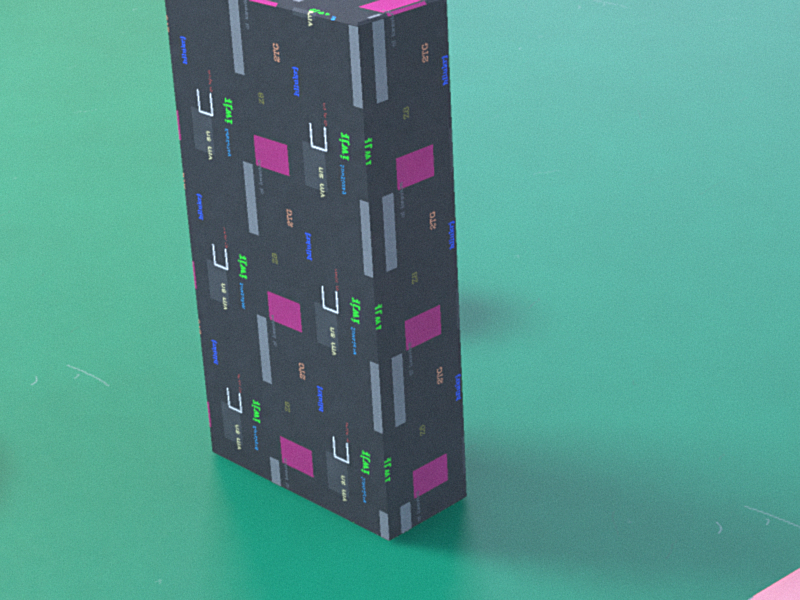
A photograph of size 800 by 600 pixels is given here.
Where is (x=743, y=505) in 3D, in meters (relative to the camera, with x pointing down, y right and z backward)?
(0.066, 0.110, -0.585)

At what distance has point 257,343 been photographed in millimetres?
591

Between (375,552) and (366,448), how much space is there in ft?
0.108

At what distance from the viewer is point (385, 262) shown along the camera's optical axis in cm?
53.9

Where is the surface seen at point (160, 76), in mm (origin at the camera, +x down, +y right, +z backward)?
(-126, -135, -1033)

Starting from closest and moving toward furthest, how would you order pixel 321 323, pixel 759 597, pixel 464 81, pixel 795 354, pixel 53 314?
1. pixel 759 597
2. pixel 321 323
3. pixel 795 354
4. pixel 53 314
5. pixel 464 81

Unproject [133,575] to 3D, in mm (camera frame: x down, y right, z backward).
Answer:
(85, -82, -566)

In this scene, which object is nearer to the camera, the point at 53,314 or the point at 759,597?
the point at 759,597

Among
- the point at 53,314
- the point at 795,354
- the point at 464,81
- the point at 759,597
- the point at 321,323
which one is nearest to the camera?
the point at 759,597

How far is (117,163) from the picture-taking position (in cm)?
90.6

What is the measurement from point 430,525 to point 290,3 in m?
0.172

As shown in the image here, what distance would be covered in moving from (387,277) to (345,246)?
1.5 cm

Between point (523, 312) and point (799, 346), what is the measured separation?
0.109 meters

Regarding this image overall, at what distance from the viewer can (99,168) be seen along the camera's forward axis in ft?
2.954

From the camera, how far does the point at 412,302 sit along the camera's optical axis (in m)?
0.553

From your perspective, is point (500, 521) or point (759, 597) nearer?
point (759, 597)

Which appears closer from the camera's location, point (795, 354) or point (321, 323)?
point (321, 323)

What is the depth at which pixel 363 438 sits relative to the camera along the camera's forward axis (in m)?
0.567

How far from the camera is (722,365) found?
675 mm

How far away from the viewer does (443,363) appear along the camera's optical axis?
571 mm

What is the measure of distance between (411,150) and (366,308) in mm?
49

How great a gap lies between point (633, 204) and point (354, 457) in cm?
29.1

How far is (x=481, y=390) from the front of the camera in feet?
2.186
